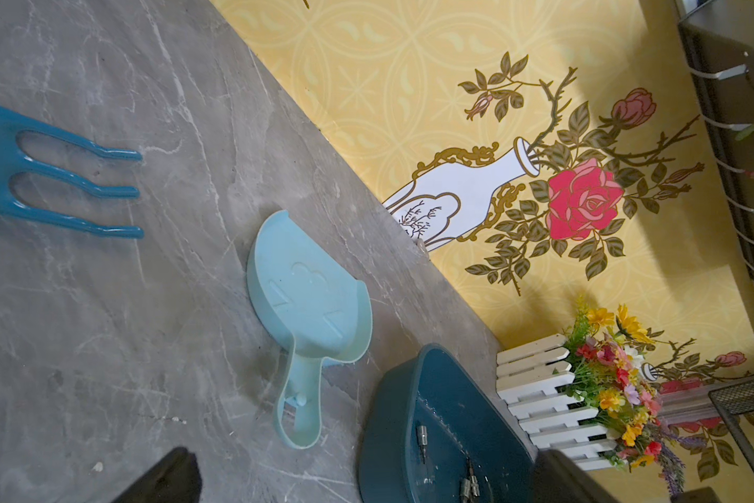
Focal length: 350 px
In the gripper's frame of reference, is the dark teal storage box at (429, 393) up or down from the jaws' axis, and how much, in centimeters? down: 21.6
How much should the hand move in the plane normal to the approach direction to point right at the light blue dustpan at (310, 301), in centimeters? left: 4.9, down: 9.4
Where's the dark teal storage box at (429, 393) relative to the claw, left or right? right
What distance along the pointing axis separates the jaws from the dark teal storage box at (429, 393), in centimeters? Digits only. 24.1
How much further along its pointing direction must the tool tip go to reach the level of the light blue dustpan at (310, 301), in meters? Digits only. 0.233
